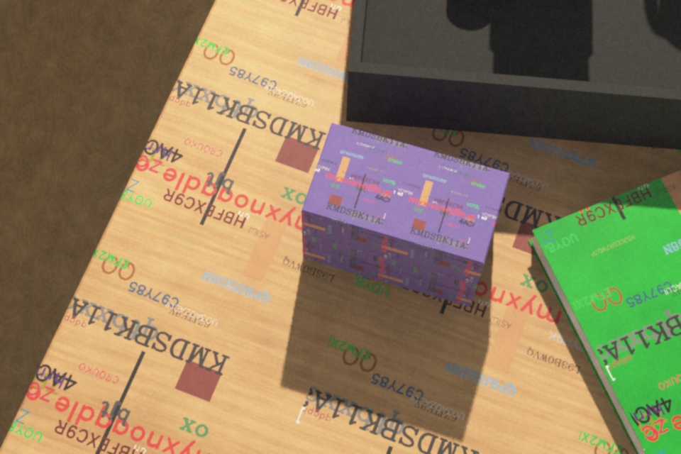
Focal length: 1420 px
Guess how far the point at (240, 261) is from the lens.
Around 37.2 inches.
Tell me how far into the scene the point at (588, 136) sits, measured from the camera.
Around 38.3 inches.
what is distance of the box at (401, 213) to the camera
Around 34.1 inches.
Could you estimate how far the point at (362, 282) is from the camera?
Around 37.1 inches.
